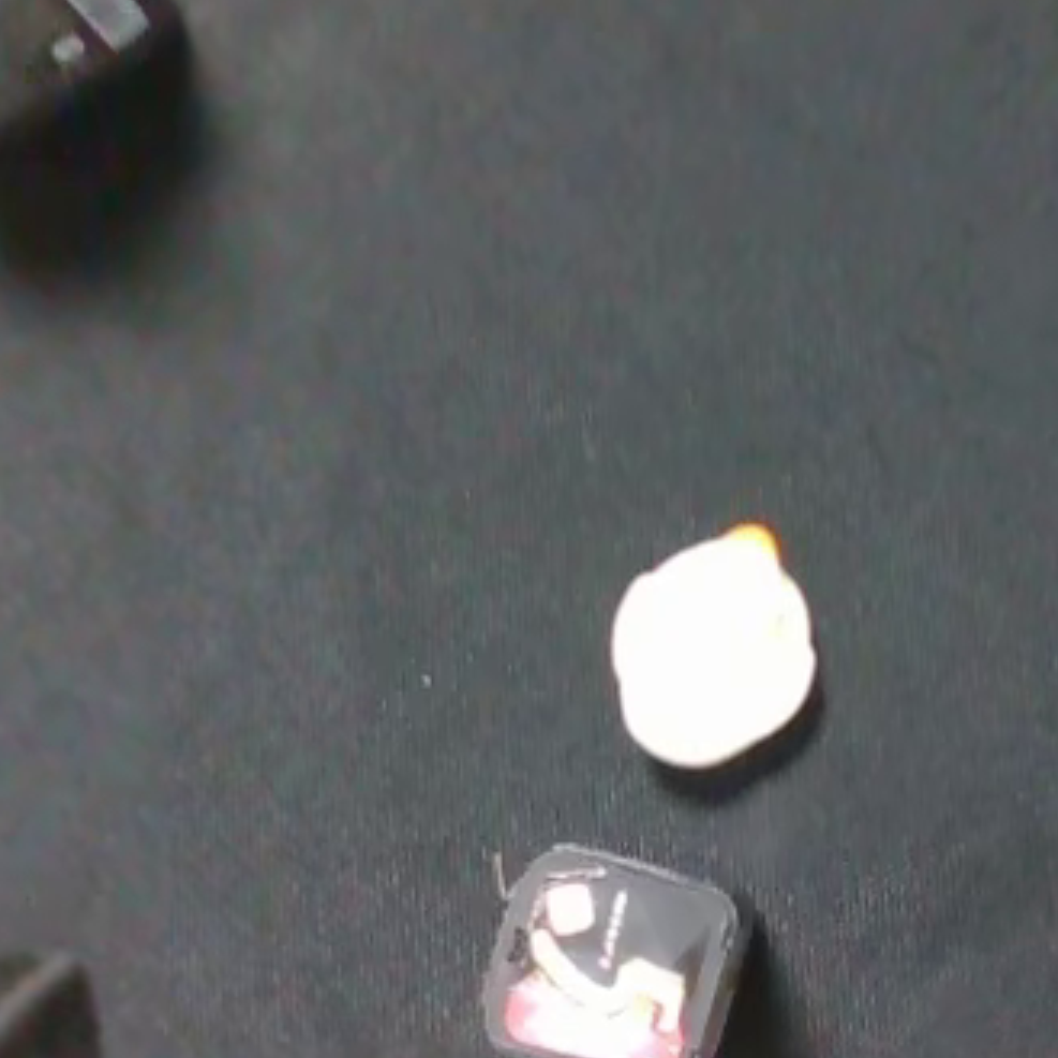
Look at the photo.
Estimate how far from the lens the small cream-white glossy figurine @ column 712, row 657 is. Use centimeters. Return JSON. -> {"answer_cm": 44.0}
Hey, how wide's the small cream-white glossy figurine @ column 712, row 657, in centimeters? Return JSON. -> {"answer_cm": 4.7}
